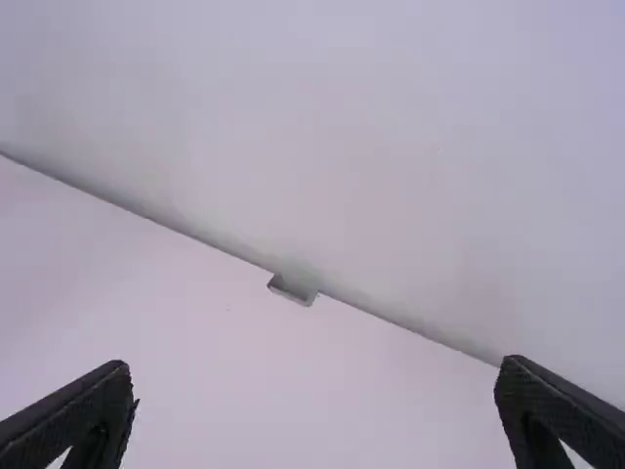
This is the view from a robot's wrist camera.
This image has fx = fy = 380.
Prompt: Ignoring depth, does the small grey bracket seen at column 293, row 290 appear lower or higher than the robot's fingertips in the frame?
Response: higher

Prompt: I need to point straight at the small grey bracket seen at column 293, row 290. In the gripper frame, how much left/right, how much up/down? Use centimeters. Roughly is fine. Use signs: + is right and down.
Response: (-3, 22)

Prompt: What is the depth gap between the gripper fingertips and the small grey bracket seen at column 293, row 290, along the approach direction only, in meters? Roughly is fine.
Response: 0.37

